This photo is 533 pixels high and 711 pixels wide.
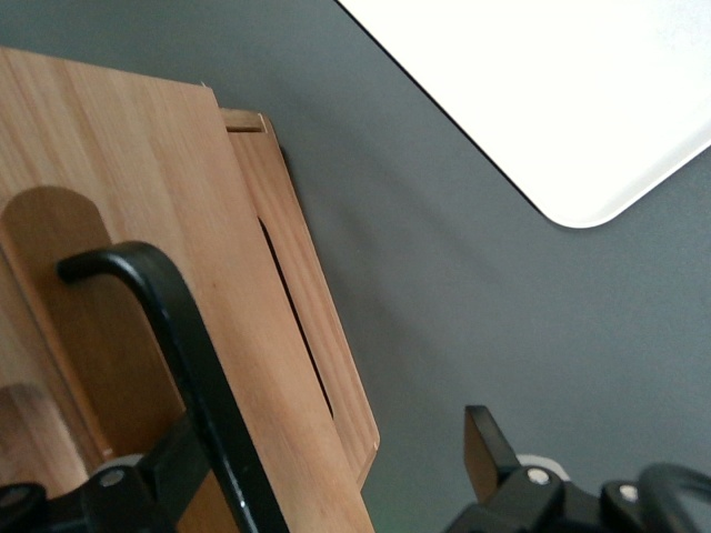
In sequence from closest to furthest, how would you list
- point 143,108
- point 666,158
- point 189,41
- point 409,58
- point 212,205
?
1. point 143,108
2. point 212,205
3. point 666,158
4. point 409,58
5. point 189,41

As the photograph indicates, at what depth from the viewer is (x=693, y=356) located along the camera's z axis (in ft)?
1.076

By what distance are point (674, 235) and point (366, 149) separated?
0.247 meters

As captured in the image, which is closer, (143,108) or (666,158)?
(143,108)

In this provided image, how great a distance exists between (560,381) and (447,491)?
0.176 m

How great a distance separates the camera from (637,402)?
352mm

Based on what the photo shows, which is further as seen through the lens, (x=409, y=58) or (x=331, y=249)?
(x=331, y=249)

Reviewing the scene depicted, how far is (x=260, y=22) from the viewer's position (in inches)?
14.68

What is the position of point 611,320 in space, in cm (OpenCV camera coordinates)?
(20.2, 4.3, 34.2)

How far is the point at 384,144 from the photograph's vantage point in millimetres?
365

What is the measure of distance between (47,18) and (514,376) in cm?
59.7

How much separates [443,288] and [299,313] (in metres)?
0.134

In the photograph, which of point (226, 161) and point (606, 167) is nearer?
point (226, 161)

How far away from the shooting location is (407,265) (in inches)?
15.34

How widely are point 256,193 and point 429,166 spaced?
0.144 m

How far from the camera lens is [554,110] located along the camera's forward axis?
1.027ft

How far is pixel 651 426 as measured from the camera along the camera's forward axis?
0.354 meters

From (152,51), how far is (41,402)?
0.412 m

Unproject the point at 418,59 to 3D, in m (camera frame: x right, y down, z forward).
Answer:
(0.045, -0.164, 0.336)

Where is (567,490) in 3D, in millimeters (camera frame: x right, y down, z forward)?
(46, 50, 95)

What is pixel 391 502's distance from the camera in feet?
1.560

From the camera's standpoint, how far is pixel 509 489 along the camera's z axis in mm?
91

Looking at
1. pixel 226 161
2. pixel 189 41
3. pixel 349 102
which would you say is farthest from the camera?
pixel 189 41
